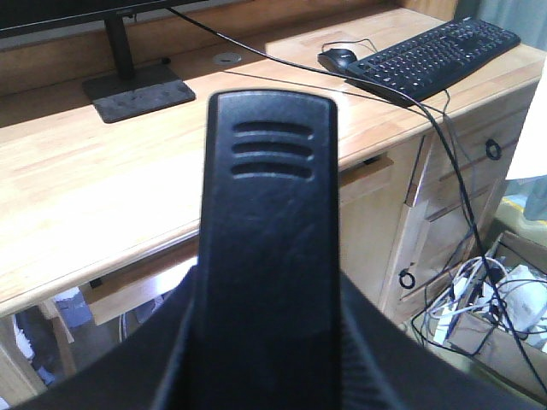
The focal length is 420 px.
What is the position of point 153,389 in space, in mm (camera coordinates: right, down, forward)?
(-17, 32, 67)

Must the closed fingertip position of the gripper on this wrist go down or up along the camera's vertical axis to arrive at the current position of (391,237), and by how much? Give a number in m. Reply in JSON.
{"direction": "down", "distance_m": 0.088}

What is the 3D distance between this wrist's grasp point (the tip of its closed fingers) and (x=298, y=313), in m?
0.031

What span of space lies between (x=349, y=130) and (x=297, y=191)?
63.1cm

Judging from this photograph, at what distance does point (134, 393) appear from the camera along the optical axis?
0.064m

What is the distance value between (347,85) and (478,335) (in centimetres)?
78.2

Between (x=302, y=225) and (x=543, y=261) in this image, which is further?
(x=543, y=261)

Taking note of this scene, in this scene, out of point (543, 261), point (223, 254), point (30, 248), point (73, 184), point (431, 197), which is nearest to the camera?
point (223, 254)

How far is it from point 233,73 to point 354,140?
0.336 metres

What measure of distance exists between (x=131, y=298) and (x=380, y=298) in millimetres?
766

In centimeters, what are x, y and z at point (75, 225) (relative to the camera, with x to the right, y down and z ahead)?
(-23.8, 5.0, 53.9)

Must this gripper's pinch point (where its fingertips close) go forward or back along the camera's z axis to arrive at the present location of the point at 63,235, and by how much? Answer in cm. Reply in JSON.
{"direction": "forward", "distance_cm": 40.3}

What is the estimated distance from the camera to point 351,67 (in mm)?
832

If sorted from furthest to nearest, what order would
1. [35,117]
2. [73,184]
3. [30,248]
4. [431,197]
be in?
1. [431,197]
2. [35,117]
3. [73,184]
4. [30,248]

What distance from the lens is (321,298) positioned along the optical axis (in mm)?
91

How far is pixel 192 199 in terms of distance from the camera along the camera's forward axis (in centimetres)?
57.6

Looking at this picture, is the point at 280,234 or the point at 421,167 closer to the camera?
the point at 280,234

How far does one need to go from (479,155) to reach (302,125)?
3.108ft

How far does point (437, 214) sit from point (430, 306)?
15.81 inches

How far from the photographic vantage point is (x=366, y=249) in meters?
0.938

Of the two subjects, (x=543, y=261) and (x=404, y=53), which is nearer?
(x=404, y=53)

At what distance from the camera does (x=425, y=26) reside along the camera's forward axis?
1085 mm

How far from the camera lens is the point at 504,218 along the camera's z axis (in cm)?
162.2

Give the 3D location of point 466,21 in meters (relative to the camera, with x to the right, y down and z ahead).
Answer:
(0.486, -0.392, 1.012)

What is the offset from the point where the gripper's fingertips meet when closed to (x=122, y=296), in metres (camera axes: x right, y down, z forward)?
(-0.179, 0.112, 0.421)

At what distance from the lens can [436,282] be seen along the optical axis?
121.4 cm

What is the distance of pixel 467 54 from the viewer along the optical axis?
2.898 feet
